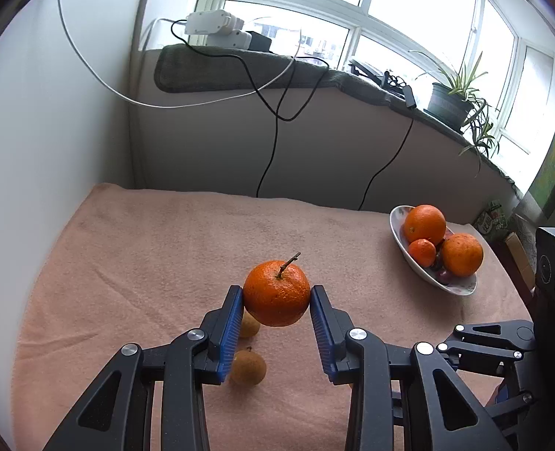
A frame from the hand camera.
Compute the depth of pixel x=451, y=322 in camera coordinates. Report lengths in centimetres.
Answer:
The camera is 20.6 centimetres from pixel x=451, y=322.
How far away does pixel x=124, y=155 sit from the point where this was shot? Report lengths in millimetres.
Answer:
Its depth is about 328 millimetres.
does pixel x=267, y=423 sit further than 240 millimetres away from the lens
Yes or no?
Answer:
No
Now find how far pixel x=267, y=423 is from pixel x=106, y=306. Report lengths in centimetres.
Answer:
15.7 centimetres or so.
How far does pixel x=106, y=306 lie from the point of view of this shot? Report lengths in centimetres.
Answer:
14.1 centimetres, roughly.
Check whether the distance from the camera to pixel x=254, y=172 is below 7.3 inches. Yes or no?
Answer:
No
